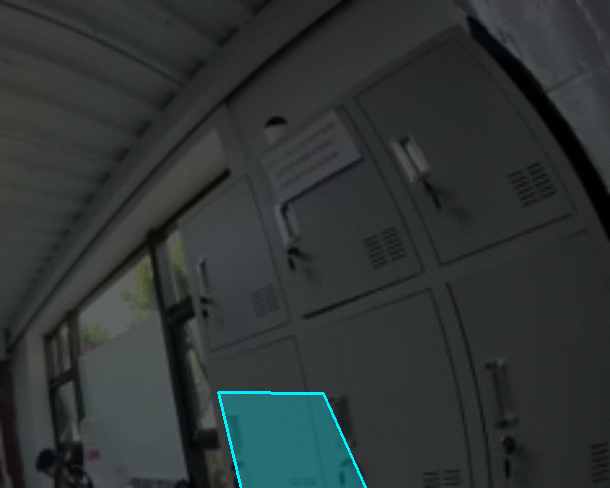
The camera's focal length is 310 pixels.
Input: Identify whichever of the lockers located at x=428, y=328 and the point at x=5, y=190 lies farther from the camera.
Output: The point at x=5, y=190
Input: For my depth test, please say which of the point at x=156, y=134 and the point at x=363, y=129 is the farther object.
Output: The point at x=156, y=134
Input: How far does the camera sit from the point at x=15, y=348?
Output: 9.5 feet
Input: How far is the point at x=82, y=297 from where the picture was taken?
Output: 8.6 feet
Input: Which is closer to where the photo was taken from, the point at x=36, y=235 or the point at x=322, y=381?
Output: The point at x=322, y=381
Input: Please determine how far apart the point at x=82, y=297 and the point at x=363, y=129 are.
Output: 10.2 feet
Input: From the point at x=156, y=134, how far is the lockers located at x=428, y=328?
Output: 5.9 feet
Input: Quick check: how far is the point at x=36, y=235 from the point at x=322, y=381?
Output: 8.8 feet
